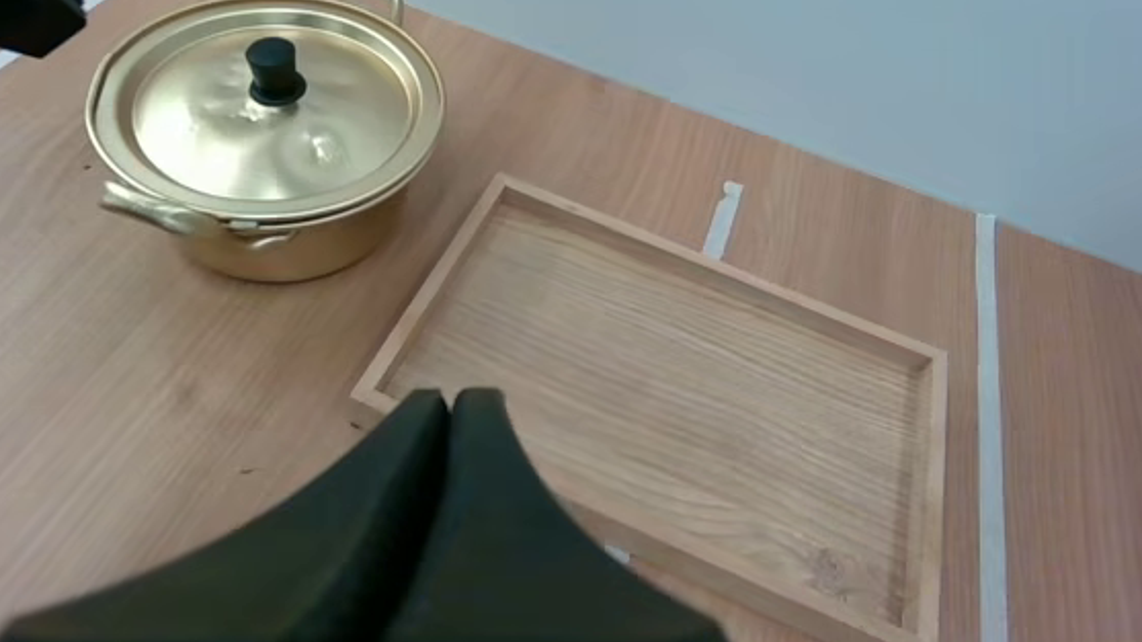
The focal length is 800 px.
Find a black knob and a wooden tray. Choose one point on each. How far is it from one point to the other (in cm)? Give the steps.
Black knob: pixel (273, 56), depth ≈ 37.3 cm
Wooden tray: pixel (741, 431), depth ≈ 38.0 cm
Offset in the image plane ≈ 28.5 cm
Depth offset = 38.0 - 37.3 = 0.7 cm
Distance = √(offset in the image plane² + depth offset²) = √(28.5² + 0.7²) = 28.5 cm
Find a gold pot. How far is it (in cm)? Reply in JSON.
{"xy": [263, 128], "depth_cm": 37.6}
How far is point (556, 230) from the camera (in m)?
0.447
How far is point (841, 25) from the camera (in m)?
0.473
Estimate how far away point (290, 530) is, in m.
0.071
